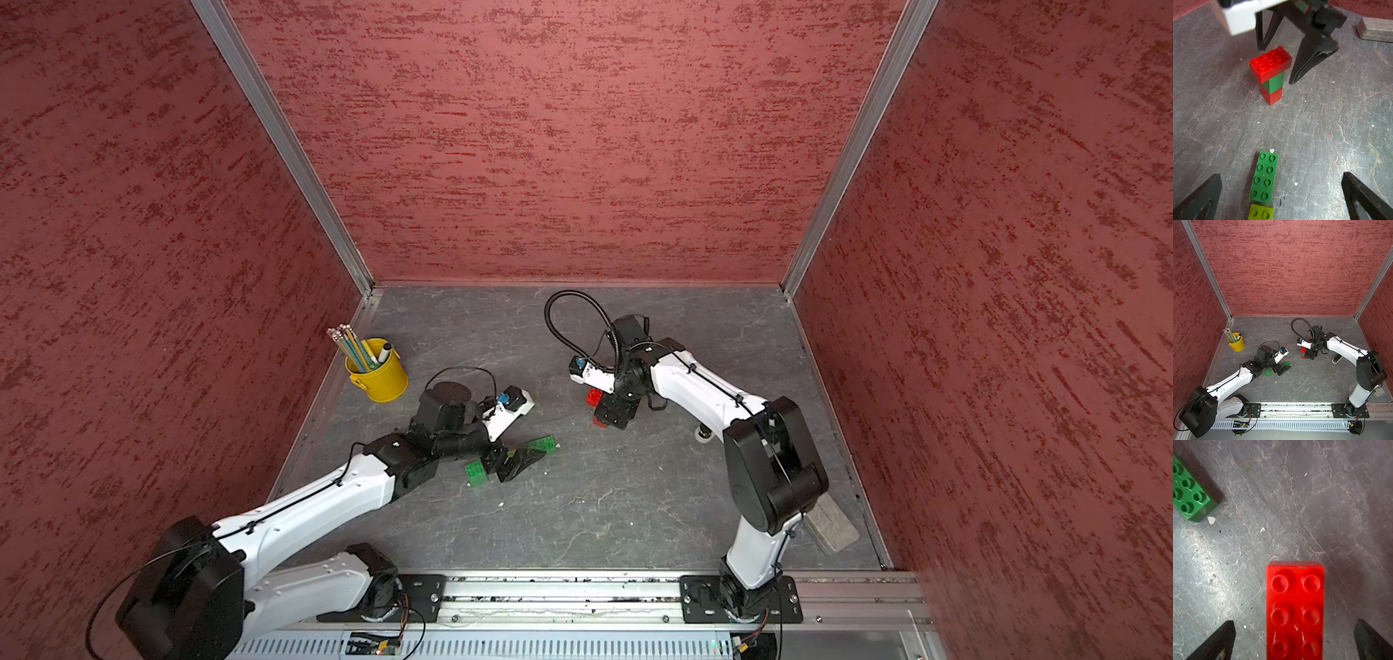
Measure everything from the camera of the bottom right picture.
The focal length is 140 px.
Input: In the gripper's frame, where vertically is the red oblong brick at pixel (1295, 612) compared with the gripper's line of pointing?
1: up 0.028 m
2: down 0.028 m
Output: 1
